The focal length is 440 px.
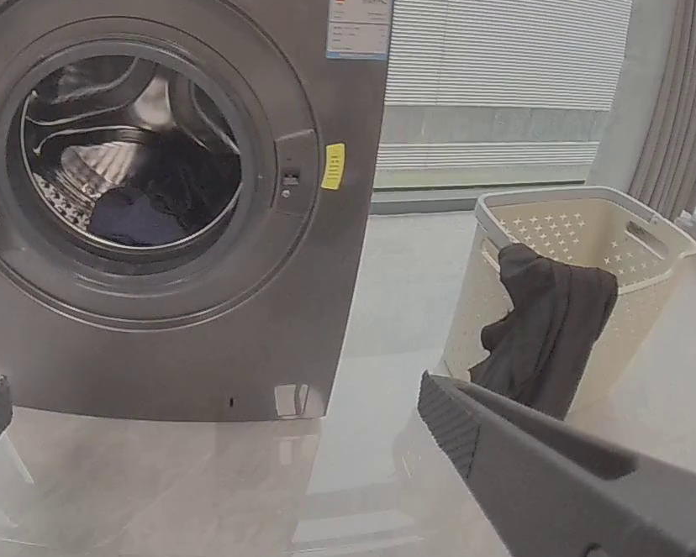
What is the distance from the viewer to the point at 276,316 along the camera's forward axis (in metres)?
0.596

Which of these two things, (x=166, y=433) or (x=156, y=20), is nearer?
(x=156, y=20)

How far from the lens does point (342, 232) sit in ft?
1.767

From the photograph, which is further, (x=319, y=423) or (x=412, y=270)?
(x=412, y=270)

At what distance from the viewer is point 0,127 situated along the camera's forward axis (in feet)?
1.146

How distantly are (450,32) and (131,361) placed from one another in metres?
1.195

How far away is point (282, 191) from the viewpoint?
1.608 feet

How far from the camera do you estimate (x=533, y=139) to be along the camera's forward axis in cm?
150.3

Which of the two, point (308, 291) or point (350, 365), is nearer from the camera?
point (308, 291)

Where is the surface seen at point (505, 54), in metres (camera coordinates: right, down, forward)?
(0.527, -0.655, 1.261)

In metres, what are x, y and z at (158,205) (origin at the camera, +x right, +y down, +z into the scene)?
(-0.284, -0.105, 0.613)

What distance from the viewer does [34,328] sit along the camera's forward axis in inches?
20.58

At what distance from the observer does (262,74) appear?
0.403 metres

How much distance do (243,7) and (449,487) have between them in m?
0.744

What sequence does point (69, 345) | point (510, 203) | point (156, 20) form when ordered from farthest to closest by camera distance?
point (510, 203) > point (69, 345) > point (156, 20)

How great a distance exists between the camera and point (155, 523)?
572mm

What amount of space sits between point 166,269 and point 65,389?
307mm

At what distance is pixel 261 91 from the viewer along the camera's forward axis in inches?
16.33

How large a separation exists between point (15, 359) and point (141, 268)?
27.7cm

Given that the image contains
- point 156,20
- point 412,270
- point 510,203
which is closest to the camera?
point 156,20

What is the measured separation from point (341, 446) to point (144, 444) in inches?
12.69

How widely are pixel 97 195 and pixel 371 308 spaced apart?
25.85 inches

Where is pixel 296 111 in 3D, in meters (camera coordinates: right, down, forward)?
(-0.049, -0.174, 0.436)
